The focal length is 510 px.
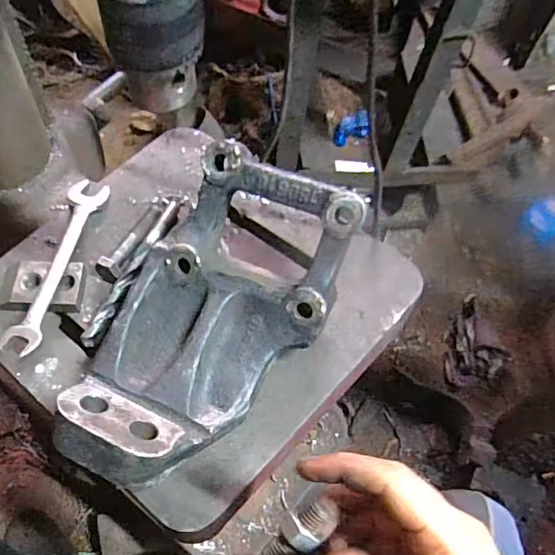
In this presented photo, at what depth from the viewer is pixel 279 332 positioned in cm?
37.8

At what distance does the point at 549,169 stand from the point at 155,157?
54.35 inches

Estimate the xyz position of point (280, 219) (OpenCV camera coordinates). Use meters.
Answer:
(-0.001, -0.048, 0.495)

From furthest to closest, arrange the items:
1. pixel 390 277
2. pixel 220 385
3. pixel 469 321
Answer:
pixel 469 321 > pixel 390 277 > pixel 220 385

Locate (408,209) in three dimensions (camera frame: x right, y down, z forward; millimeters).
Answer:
(302, -146, 1345)

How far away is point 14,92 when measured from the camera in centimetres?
46.8

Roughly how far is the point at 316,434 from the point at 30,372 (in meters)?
0.50

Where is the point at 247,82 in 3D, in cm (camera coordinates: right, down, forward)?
(-9.0, -46.8, 139.6)

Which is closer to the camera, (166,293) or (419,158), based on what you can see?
(166,293)

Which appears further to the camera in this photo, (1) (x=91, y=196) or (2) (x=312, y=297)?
(1) (x=91, y=196)

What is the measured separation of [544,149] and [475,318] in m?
0.69

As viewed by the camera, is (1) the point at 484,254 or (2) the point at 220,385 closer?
(2) the point at 220,385

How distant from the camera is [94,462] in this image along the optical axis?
0.998 ft

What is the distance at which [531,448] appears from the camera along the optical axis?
43.37 inches

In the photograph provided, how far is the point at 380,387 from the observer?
3.882ft

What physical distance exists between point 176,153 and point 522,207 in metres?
1.14

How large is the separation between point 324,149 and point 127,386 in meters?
1.06

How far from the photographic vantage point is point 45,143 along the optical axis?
52.7cm

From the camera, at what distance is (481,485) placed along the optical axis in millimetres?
942

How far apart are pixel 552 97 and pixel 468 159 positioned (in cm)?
62.1

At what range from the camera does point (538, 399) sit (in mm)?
1133

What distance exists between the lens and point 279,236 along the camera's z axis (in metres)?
0.49

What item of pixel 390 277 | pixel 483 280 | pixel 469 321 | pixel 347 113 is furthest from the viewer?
pixel 347 113
